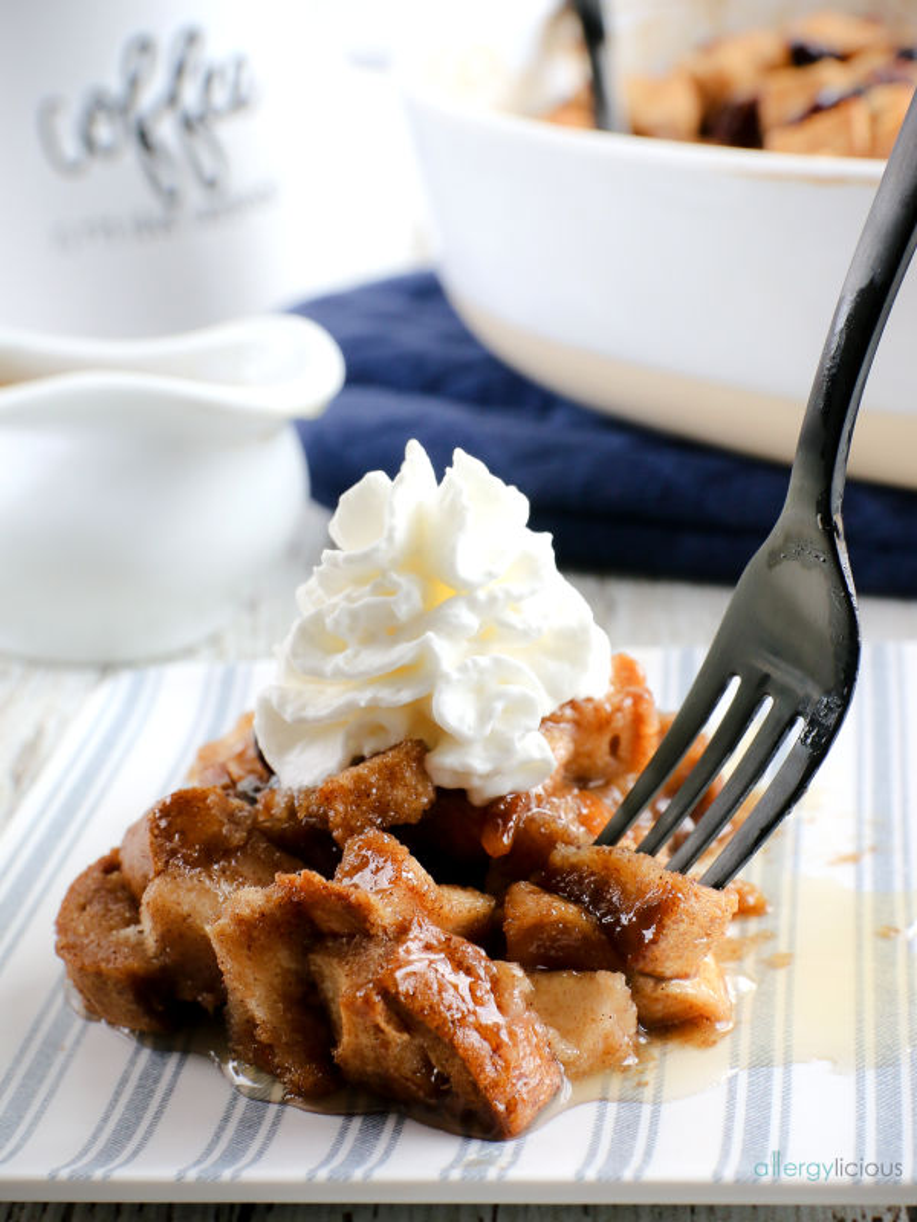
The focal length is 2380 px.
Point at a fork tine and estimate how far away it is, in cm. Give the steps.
Location: (706, 764)
Edge pixels: (648, 851), (761, 680)
Size in pixels = √((761 - 648)² + (851 - 680)²) = 205 px
Actual size ≈ 3.5 cm
Depth = focal length · actual size / size in pixels = 2380 · 3.5 / 205 = 40.6 cm
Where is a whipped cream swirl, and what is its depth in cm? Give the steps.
Location: (433, 637)
Edge pixels: (295, 787), (528, 503)
Size in pixels = √((528 - 295)² + (787 - 503)²) = 367 px
Actual size ≈ 6.2 cm
Depth = focal length · actual size / size in pixels = 2380 · 6.2 / 367 = 40.2 cm
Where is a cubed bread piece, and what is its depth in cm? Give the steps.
Location: (439, 1028)
Edge pixels: (314, 952), (549, 1099)
Size in pixels = √((549 - 314)² + (1099 - 952)²) = 277 px
Actual size ≈ 4.2 cm
Depth = focal length · actual size / size in pixels = 2380 · 4.2 / 277 = 36.1 cm
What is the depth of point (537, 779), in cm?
39.4
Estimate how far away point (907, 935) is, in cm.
39.5
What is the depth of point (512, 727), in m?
0.392
